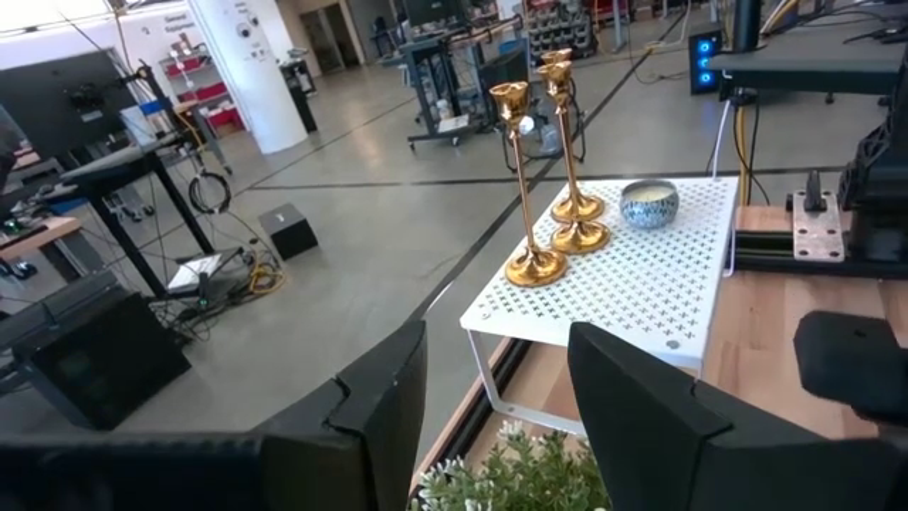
The left-right offset of the bushy green potted plant with respect to the end effector is 37 mm to the right.
Depth-wise, along the approach, the bushy green potted plant lies in front of the fingers by 119 mm.
